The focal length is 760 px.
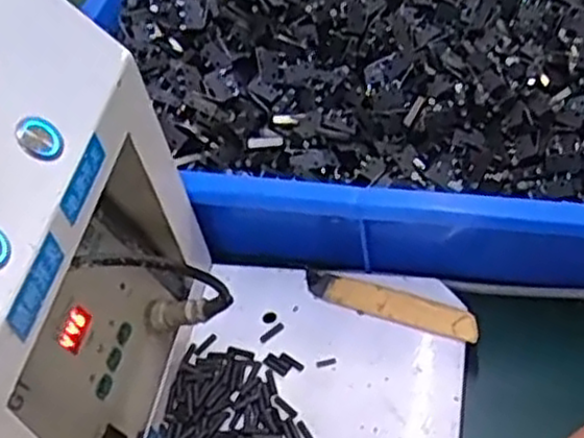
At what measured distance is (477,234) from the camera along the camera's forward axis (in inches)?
15.59

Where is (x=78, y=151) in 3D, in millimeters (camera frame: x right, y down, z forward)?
(-81, -25, 313)

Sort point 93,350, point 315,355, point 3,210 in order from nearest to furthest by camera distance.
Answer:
1. point 3,210
2. point 93,350
3. point 315,355

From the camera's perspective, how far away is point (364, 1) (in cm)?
51.4

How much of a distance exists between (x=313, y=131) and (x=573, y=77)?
155 millimetres

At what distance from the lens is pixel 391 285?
0.429 m

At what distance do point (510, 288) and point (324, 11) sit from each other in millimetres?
215

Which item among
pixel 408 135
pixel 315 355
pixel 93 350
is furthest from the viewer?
pixel 408 135

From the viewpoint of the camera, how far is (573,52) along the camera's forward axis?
44.7 centimetres

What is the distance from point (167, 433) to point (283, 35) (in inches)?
10.12

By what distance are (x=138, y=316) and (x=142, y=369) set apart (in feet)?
0.090

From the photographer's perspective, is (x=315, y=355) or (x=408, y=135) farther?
(x=408, y=135)

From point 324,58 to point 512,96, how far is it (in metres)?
0.123

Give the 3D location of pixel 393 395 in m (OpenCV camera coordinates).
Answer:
(0.053, 0.092, 0.387)

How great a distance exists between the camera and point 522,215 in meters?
0.376

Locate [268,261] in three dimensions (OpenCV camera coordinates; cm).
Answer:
(-1.3, 2.6, 46.2)

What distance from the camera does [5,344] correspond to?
268mm

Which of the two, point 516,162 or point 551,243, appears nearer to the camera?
point 551,243

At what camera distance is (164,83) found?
0.487 m

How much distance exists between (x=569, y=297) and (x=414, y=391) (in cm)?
10.6

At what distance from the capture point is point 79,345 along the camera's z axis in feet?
1.194

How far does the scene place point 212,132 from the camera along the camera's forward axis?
45.7 centimetres

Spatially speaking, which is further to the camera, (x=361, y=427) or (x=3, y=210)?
(x=361, y=427)
